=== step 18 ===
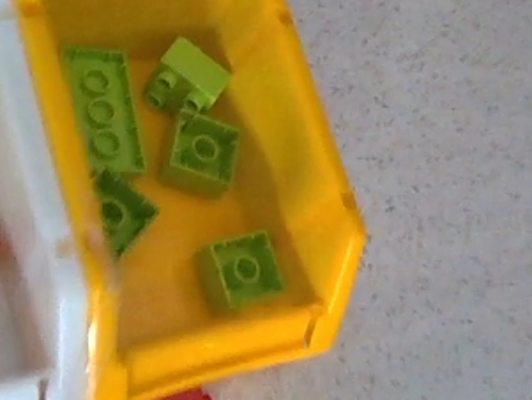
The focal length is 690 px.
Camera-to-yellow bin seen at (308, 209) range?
12.1in

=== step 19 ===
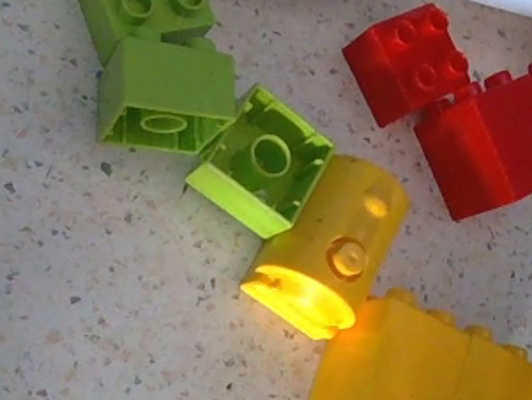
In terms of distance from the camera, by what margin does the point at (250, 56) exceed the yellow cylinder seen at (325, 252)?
1.5in

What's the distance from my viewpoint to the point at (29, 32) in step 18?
9.9in

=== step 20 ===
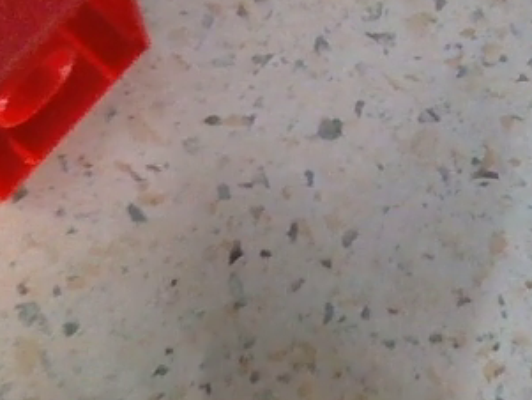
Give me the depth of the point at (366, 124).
4.1in

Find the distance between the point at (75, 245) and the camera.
3.9in

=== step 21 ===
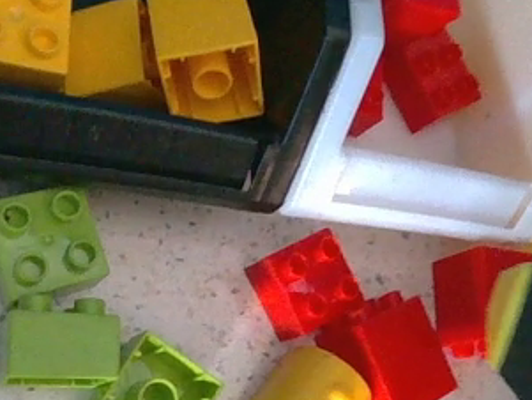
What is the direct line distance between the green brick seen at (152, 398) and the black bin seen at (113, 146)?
3.1in

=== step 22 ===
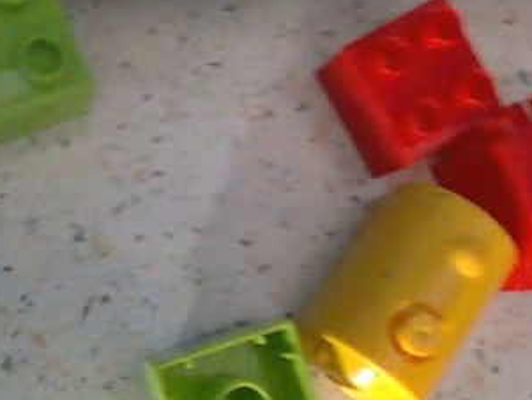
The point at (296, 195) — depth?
6.8in

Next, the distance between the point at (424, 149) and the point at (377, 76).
0.8in

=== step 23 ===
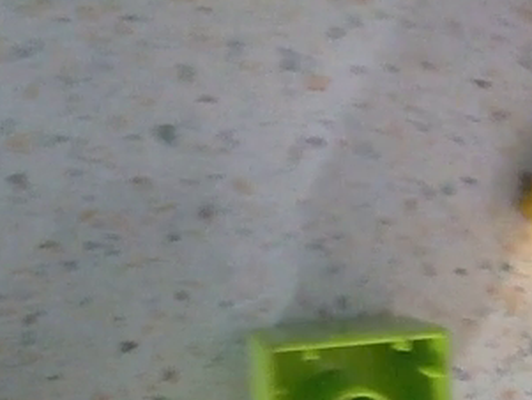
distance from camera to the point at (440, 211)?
5.4in

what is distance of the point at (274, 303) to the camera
5.2in

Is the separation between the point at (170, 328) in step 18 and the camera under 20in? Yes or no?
Yes

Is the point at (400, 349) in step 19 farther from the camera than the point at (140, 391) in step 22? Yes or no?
Yes

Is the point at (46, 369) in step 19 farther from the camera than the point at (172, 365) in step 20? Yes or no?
Yes

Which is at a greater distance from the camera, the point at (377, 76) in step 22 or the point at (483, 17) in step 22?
The point at (483, 17) in step 22

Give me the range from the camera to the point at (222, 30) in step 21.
8.8in

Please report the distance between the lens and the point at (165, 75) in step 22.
6.6in

